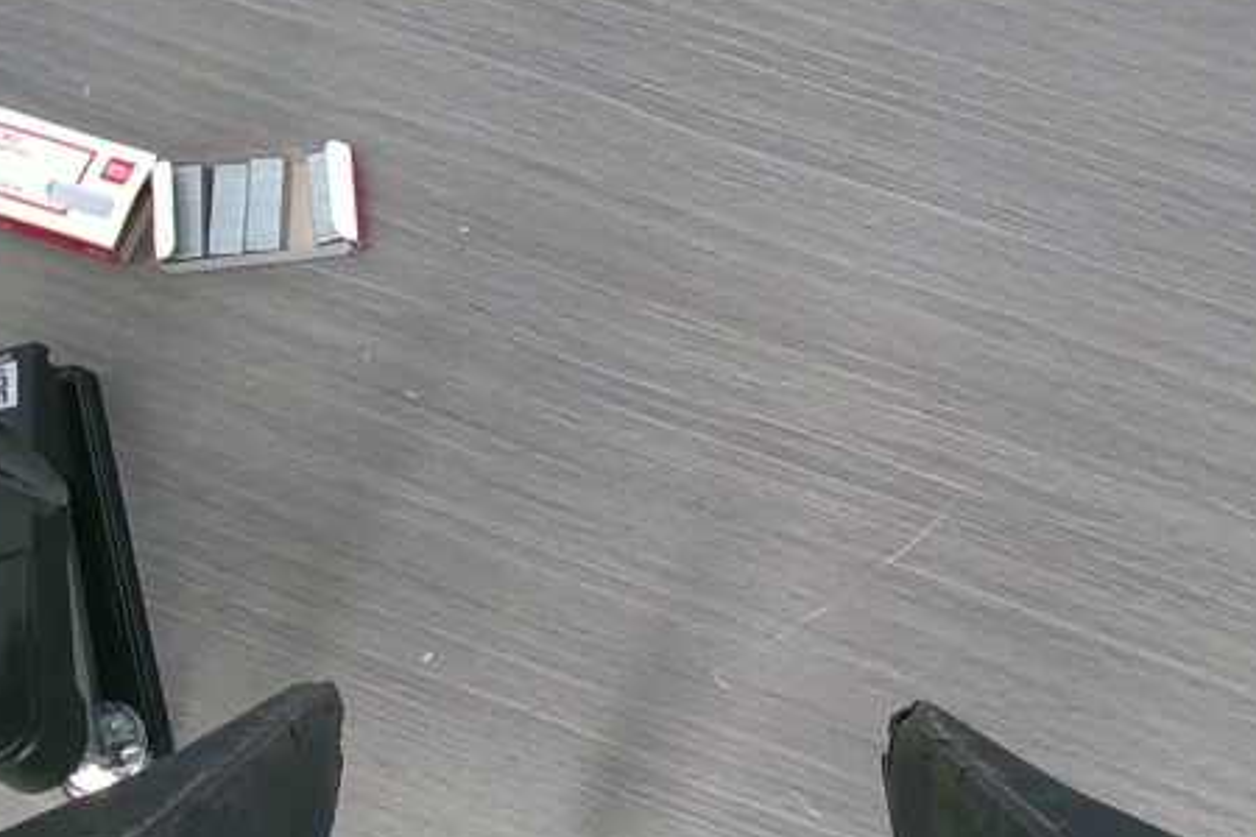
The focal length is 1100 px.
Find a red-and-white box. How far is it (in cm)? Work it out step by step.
Location: (26, 174)
Edges: (35, 236), (68, 129)
Apparent span = sqrt((68 - 35)^2 + (236 - 129)^2) = 112 px
True span: about 4.1 cm
Distance = focal length * true span / apparent span = 1100 * 4.1 / 112 = 40.3 cm
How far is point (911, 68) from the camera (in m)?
0.397
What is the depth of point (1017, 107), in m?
0.394
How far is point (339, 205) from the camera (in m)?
0.380
